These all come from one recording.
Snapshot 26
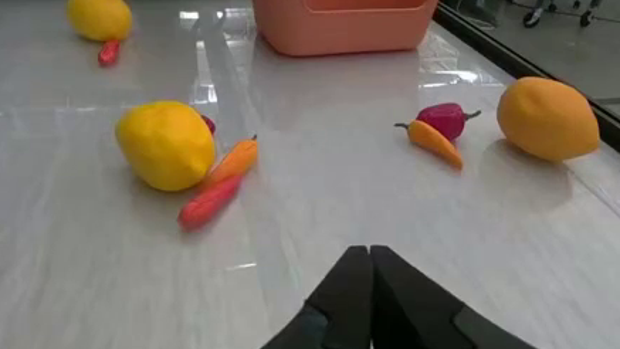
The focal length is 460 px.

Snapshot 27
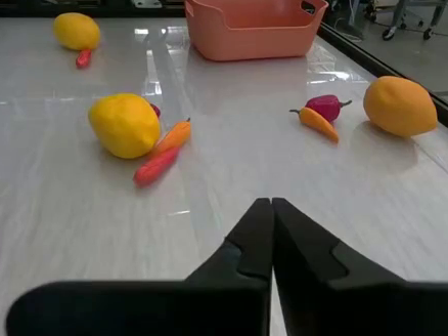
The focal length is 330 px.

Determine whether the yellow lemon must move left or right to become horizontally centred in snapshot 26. right
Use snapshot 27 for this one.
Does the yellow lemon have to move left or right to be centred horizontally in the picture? right
